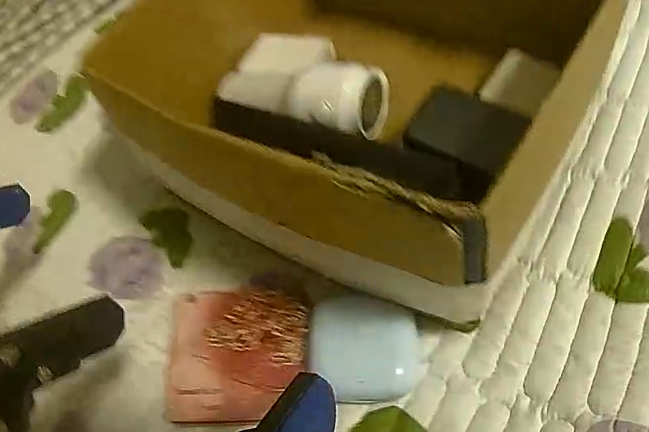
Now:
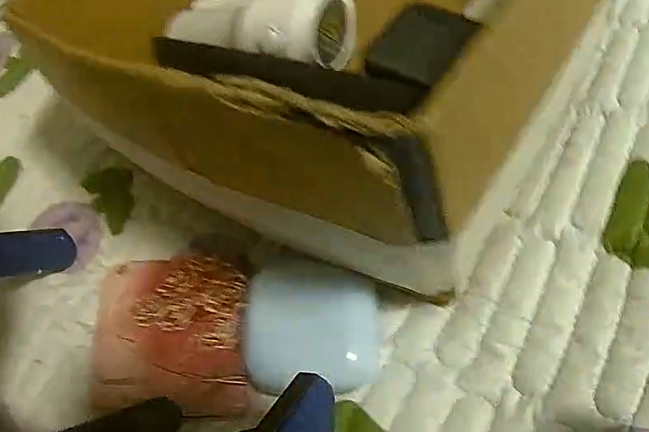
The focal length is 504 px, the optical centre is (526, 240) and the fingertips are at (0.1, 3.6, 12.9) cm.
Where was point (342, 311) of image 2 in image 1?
[392, 336]
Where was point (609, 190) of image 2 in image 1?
[597, 241]
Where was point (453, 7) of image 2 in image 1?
[473, 88]
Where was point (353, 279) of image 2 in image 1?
[396, 309]
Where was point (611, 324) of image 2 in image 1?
[599, 345]
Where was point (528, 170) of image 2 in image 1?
[534, 225]
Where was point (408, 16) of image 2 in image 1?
[438, 97]
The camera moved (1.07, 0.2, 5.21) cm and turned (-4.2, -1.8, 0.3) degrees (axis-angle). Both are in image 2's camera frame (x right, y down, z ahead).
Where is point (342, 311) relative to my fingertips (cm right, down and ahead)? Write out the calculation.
Match in image 1: (392, 336)
Lens distortion: small
Corrected for the turn = (392, 336) rotated by (4.2, 1.8, -0.3) degrees = (411, 298)
Disparity in x = 411 - 342 = 69 px
Pixels from centre = 411 - 526 = -115 px
Depth = (focal length · move right - pixels from centre · move ahead) / disparity = (504 · 1.07 - (-115) · 5.21) / 69 = (539.28 - (-599.15)) / 69 = 1138.43 / 69 = 16.5 cm
Right of the camera ≈ -6.4 cm
Down from the camera ≈ 2.5 cm
Offset = (right, down, depth) - fingertips = (-6.4, 2.5, 16.5) - (0.1, 3.6, 12.9) = (-6.5, -1.1, 3.6) cm
Is that point where the fingertips would close? no
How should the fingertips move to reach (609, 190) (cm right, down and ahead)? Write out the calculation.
Match in image 1: (597, 241)
Lens distortion: too large to triangulate
Estimated depth ≈ 19.0 cm
Right of the camera = (x - centre x) · depth / focal length = (609 - 526) · 19.0 / 504 = 3.1 cm
Down from the camera = (y - centre y) · depth / focal length = (190 - 240) · 19.0 / 504 = -1.9 cm
Offset = (right, down, depth) - fingertips = (3.1, -1.9, 19.0) - (0.1, 3.6, 12.9) = (3.0, -5.5, 6.1) cm
Is that point where the fingertips would close? no
